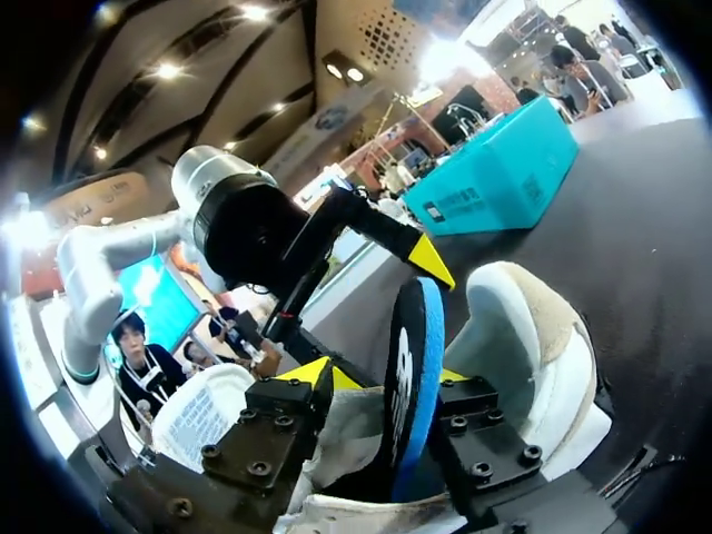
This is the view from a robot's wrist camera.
Question: How far from the camera would you say the spot at pixel <188, 292> is, in cm?
Answer: 111

Question: If I'm looking through this camera, how far away is the spot at pixel <365, 150>, in cm?
Answer: 597

Question: please estimate depth for the spot at pixel <253, 94>
Measure in cm.
Answer: 380

Question: How much distance separates the camera from the spot at pixel <429, 112>, in cm?
Answer: 501

Question: I want to know how far the spot at pixel <358, 344> is from the camera. Measure in cm.
Answer: 43

Question: Distance of the spot at pixel <429, 156> from the lens, in cm?
Answer: 575

